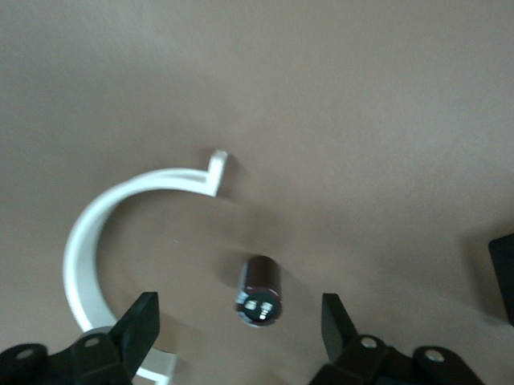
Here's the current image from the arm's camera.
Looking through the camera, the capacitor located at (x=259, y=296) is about 0.183 metres away.
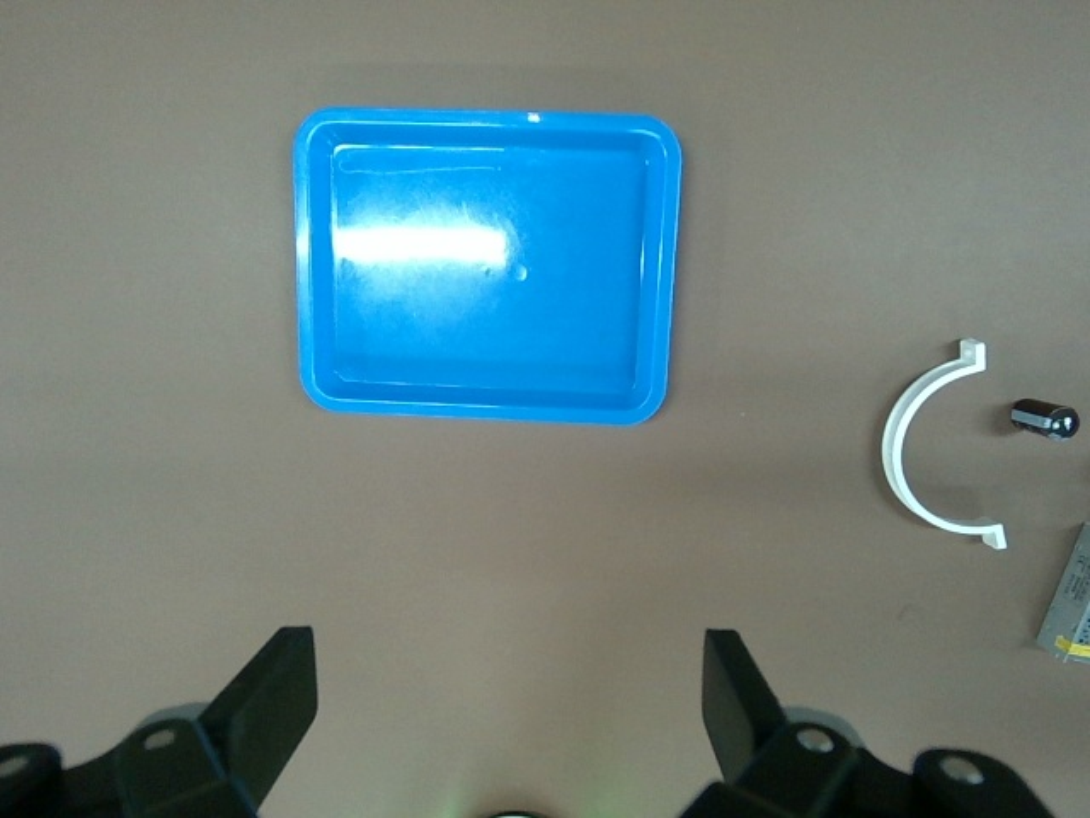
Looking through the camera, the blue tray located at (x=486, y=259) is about 0.601 metres away.
